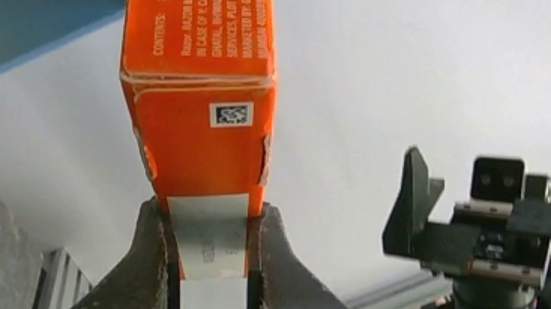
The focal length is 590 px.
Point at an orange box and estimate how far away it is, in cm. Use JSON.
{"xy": [198, 81], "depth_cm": 9.0}
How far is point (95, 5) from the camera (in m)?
0.409
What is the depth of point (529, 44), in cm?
70.4
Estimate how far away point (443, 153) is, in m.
0.771
